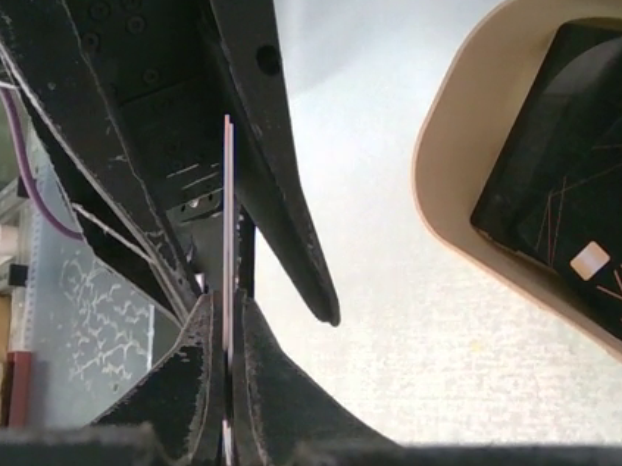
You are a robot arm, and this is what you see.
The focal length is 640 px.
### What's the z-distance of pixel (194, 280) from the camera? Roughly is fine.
~18 centimeters

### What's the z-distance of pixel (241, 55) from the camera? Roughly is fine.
~19 centimeters

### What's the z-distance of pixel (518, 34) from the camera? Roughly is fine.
~25 centimeters

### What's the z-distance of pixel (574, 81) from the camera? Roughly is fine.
~24 centimeters

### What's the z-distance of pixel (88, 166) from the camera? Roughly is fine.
~17 centimeters

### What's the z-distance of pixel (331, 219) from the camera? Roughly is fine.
~37 centimeters

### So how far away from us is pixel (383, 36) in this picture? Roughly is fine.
~36 centimeters

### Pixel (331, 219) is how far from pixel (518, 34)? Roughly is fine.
~15 centimeters

